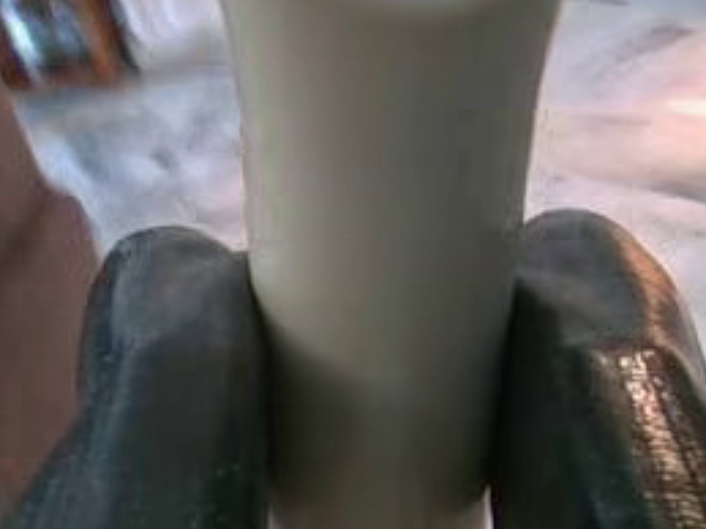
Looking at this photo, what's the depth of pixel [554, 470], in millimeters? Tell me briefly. Around 71 mm.
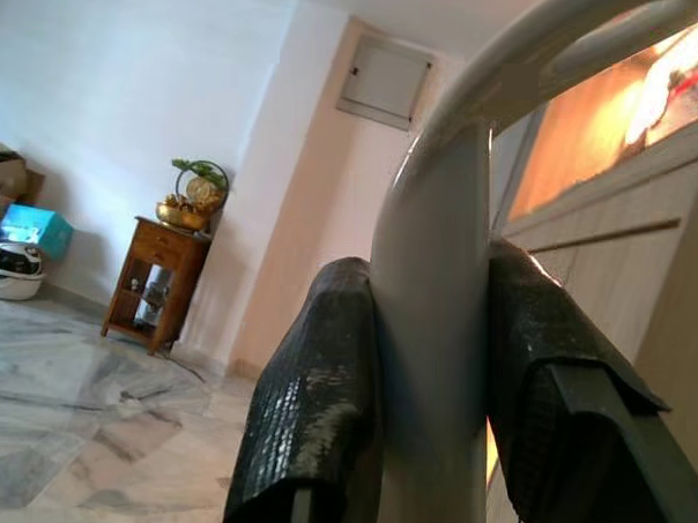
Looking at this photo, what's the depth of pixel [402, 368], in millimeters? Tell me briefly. Around 76 mm.
